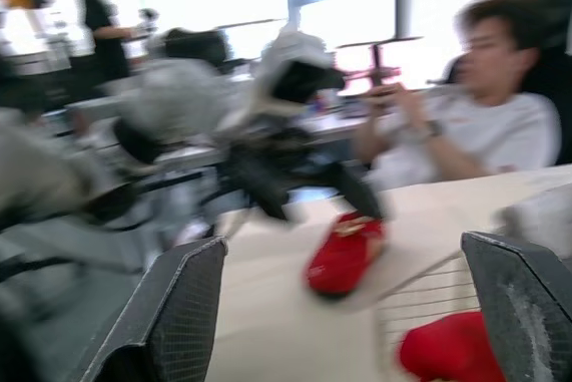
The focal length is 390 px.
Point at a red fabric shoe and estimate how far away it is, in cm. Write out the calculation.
Location: (352, 245)
Opposite edges: (324, 242), (367, 268)
Size in the image = √((367 − 324)² + (268 − 242)²) = 50 px
Actual size ≈ 6.6 cm
Depth = focal length × actual size ÷ size in the image = 390 × 6.6 ÷ 50 = 51.5 cm
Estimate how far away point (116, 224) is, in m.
0.413
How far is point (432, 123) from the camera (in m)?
0.895
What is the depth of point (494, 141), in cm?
92.3
